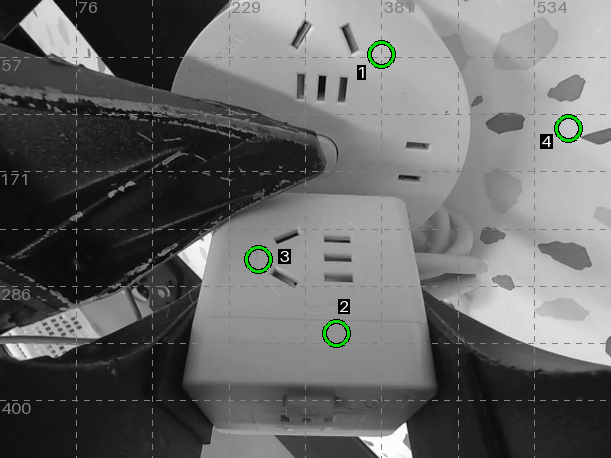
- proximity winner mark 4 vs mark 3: mark 3
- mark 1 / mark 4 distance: 84 mm
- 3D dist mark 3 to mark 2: 28 mm
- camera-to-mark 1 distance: 103 mm
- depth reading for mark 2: 90 mm
